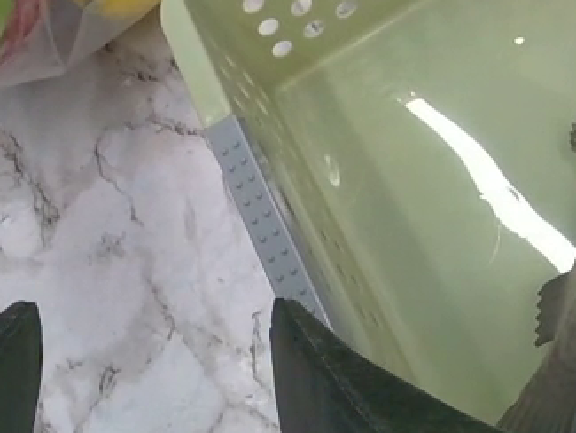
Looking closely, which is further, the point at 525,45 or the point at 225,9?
the point at 525,45

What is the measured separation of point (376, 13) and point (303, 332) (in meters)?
0.208

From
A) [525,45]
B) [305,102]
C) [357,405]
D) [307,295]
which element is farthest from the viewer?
[305,102]

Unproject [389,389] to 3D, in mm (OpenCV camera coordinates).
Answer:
(13, 23, 96)

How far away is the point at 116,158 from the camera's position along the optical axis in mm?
333

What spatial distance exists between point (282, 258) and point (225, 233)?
0.108m

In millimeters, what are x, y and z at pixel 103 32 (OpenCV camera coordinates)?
(-84, -84, 310)

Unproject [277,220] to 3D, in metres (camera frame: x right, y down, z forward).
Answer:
(-0.004, 0.001, 0.200)

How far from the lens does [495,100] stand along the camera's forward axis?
0.278 metres

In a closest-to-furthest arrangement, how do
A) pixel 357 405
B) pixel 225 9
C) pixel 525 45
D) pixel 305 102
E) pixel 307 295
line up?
pixel 357 405, pixel 307 295, pixel 225 9, pixel 525 45, pixel 305 102

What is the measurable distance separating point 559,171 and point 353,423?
0.203 meters

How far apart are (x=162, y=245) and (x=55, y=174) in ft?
0.257

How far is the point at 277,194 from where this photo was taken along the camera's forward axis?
211 mm

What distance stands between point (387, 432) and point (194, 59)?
0.567 feet

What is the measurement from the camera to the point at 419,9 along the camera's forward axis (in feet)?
0.984

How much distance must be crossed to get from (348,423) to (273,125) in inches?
7.78

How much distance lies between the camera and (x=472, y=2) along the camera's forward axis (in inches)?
11.54

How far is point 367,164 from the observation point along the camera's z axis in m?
0.286

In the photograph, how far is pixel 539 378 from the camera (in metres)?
0.202

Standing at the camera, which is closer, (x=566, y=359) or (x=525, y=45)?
(x=566, y=359)

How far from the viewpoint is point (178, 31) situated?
0.771 feet

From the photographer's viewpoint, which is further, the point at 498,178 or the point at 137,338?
the point at 137,338

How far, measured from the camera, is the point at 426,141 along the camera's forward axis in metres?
0.281
